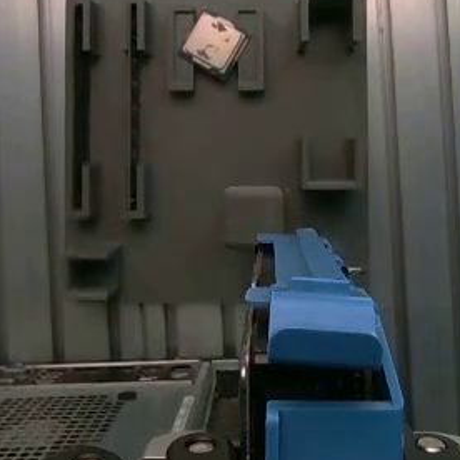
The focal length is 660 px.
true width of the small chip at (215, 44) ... 0.033 metres
